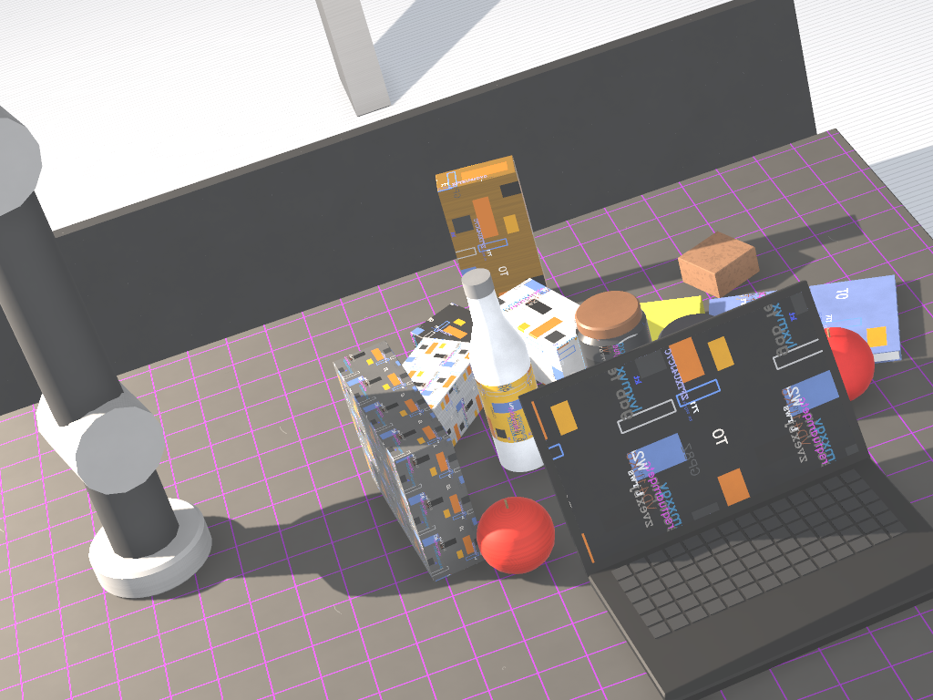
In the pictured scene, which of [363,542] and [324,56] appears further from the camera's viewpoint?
[324,56]

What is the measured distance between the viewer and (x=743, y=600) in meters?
2.044

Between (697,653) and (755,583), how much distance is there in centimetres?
10.0

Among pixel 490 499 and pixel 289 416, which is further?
pixel 289 416

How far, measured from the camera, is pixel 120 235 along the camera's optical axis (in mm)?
2689

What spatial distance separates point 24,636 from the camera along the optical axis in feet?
7.489

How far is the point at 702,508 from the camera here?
7.028ft

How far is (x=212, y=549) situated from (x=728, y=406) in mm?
579

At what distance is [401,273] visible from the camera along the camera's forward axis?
110.68 inches

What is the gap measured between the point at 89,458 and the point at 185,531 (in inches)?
6.67

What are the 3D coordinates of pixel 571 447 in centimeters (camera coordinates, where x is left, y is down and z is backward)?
(-10.2, 9.5, -211.6)

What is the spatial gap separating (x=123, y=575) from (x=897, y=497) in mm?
794

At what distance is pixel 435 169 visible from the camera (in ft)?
9.004

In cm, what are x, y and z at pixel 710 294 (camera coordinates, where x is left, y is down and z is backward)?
(-27.7, -6.3, -248.3)

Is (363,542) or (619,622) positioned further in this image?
(363,542)

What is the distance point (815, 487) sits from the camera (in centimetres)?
215.0

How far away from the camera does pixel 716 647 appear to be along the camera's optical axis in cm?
200.4

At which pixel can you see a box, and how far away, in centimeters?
(490,222), 247.0 centimeters
